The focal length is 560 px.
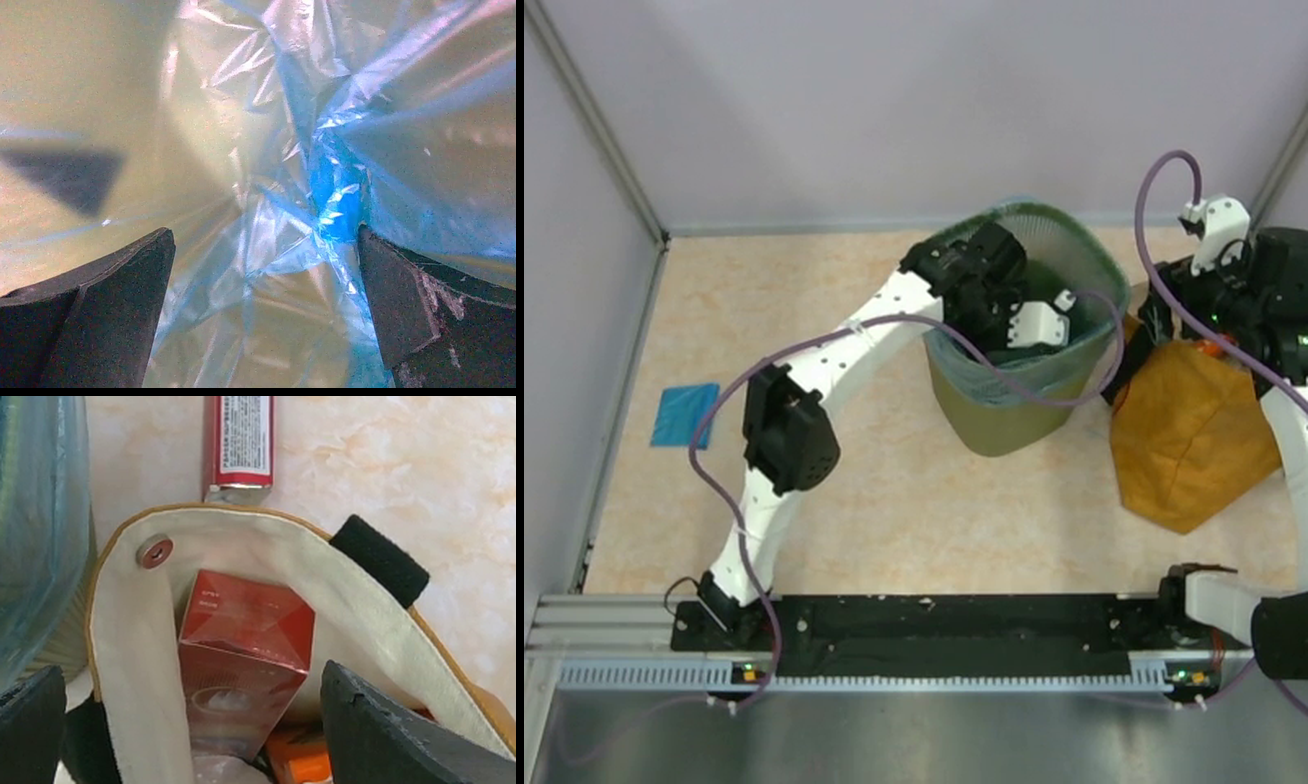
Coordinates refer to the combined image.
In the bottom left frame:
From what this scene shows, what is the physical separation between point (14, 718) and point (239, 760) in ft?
0.798

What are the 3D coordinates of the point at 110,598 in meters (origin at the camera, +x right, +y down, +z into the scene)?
(-0.049, 0.003, 0.183)

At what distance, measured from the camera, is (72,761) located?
0.545 ft

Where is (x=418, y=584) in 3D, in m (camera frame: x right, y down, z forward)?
(0.051, -0.002, 0.183)

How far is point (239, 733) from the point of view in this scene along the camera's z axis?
301 mm

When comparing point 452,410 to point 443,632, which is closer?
point 443,632

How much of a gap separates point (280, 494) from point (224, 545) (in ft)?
0.770

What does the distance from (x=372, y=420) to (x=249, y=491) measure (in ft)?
0.465

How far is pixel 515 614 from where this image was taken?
1.516 ft

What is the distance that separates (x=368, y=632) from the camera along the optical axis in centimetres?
19.5

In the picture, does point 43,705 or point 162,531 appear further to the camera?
point 162,531

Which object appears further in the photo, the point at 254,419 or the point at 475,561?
the point at 475,561

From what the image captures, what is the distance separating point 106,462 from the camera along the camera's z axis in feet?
1.442

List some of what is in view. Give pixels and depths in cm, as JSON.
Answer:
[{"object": "red carton", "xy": [245, 640], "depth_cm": 23.4}]

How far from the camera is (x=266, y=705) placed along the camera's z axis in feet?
0.876

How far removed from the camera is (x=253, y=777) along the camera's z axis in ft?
1.037

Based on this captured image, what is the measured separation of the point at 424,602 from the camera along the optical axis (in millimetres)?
453

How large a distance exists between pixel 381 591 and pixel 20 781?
12.2 cm
